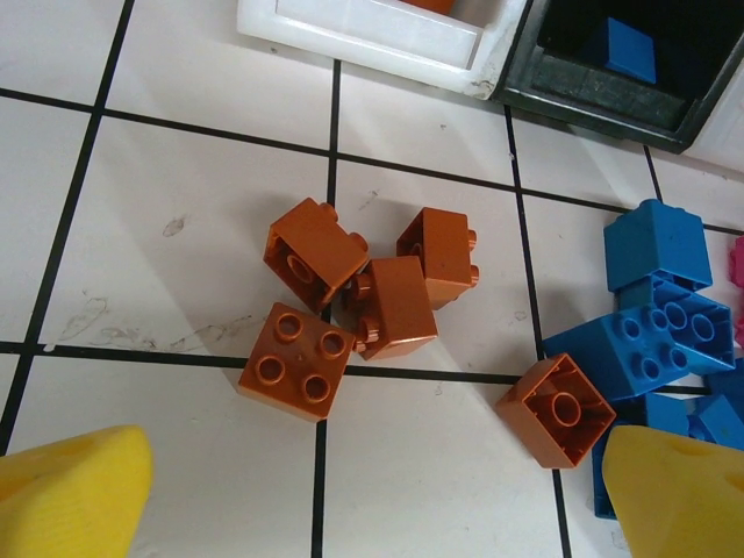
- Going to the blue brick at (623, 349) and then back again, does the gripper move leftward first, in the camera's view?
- no
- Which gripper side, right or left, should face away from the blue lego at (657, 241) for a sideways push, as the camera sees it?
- left
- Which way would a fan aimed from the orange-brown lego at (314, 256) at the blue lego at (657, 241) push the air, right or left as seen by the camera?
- right
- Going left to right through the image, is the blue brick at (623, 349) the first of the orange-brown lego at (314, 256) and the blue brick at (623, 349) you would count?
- no
